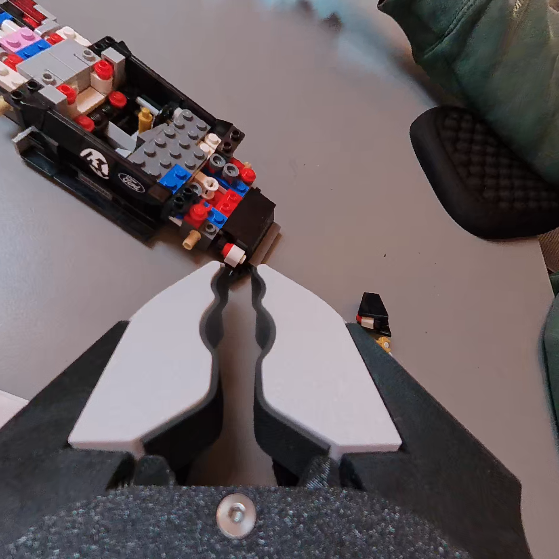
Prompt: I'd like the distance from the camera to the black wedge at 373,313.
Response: It's about 7.1 inches away.

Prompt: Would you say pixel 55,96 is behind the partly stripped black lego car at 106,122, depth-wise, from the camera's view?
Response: No.

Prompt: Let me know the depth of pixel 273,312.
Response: 3.9 inches from the camera.

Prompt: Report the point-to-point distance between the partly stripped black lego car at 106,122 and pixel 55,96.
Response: It's about 1.0 inches.

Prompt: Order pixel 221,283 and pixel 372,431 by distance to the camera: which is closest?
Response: Pixel 372,431 is nearer the lens.

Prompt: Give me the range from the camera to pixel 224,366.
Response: The depth is 5.6 inches.

